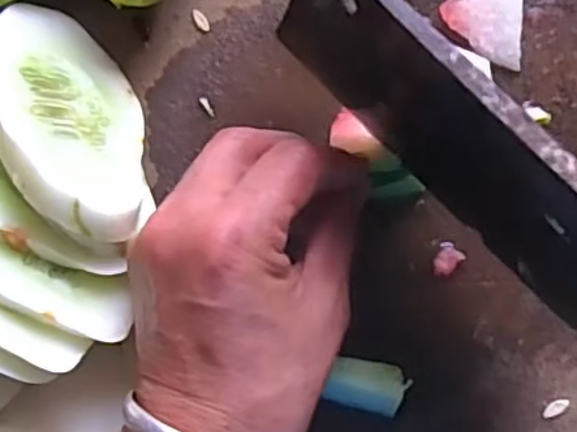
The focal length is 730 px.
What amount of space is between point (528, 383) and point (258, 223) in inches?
5.67

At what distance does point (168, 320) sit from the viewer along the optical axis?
23.9 cm

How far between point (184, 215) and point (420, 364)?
0.413ft

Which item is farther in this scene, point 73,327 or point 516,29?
point 516,29

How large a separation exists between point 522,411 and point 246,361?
0.436 ft

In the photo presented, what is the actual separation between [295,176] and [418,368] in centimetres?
10.8

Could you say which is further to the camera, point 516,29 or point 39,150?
point 516,29

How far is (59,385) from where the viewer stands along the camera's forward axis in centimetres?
29.2

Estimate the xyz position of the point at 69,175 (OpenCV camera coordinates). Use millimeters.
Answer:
(-80, -15, 262)

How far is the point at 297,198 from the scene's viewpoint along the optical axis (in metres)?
0.245

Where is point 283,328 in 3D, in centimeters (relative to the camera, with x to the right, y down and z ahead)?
(-0.2, 3.6, 23.8)

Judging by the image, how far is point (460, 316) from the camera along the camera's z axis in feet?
1.020

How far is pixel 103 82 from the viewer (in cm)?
30.2

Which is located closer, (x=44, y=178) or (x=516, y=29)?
(x=44, y=178)

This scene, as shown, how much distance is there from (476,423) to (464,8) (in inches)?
6.62

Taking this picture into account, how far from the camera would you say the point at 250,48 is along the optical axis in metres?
0.321

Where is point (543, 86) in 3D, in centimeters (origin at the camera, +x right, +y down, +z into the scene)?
(10.3, -5.3, 32.0)

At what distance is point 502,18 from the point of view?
31.4 centimetres

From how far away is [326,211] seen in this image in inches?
10.74

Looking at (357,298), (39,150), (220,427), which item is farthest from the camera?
(357,298)

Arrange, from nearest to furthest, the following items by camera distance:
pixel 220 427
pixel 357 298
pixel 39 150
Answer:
pixel 220 427
pixel 39 150
pixel 357 298

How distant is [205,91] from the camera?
1.042 ft
